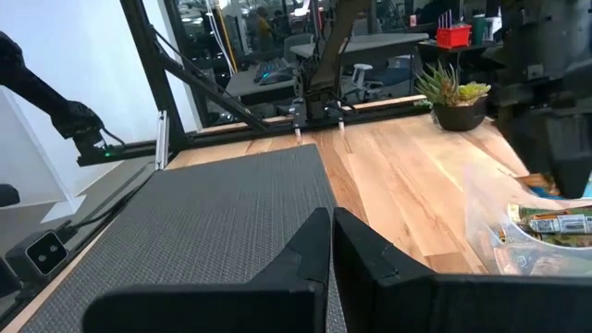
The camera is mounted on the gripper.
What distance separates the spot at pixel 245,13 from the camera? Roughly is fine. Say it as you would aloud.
three hundred forty centimetres

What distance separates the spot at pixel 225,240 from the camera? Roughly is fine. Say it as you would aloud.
thirty-nine centimetres

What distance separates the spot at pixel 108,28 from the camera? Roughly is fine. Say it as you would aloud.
three hundred seventeen centimetres

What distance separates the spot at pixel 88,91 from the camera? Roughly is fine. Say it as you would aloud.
three hundred one centimetres

